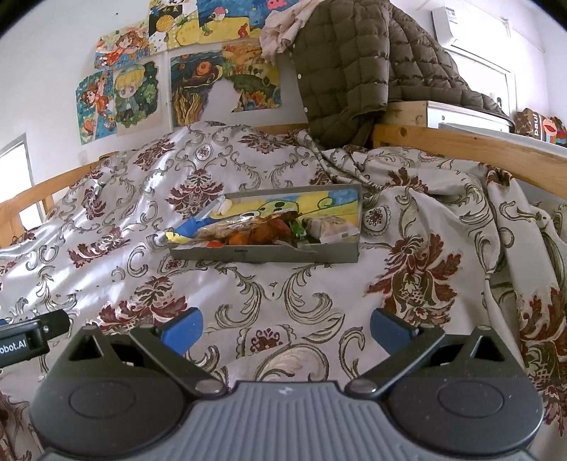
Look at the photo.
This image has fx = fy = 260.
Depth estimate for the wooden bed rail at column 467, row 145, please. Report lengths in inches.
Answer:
15 in
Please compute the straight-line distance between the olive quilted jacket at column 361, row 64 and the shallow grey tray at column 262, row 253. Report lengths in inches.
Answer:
25 in
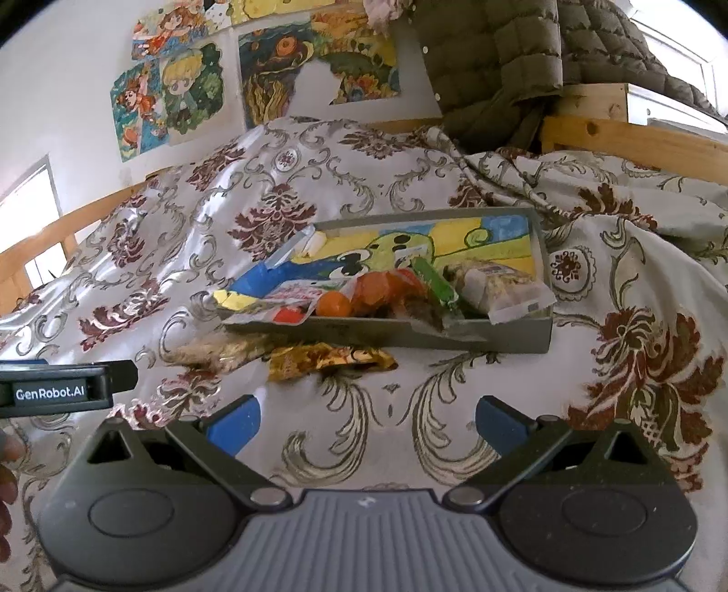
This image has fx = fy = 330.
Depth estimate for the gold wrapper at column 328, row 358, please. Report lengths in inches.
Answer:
11 in
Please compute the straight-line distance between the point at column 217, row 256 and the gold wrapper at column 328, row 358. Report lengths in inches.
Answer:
15 in
